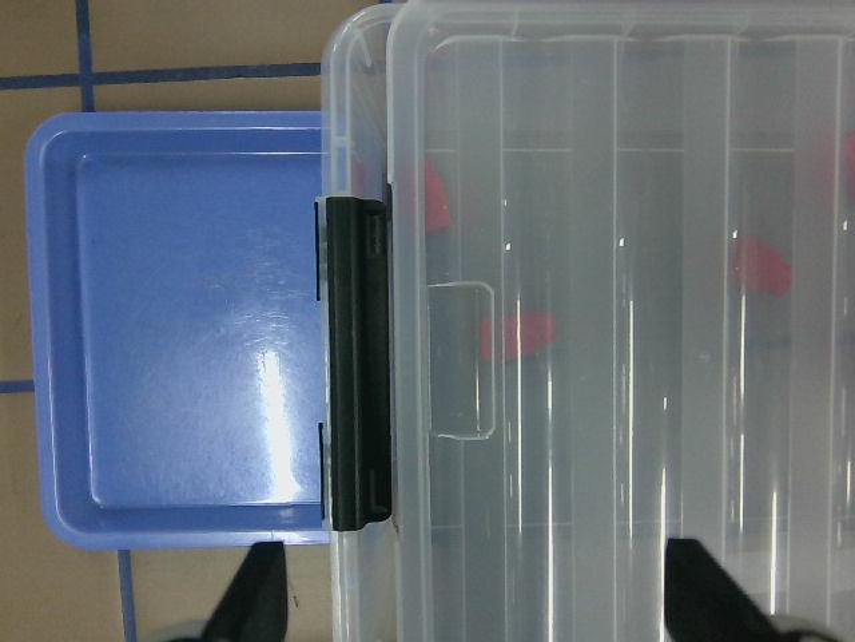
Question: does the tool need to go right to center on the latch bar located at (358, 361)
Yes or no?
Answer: No.

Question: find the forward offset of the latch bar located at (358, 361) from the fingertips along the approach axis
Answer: Roughly 174mm ahead of the tips.

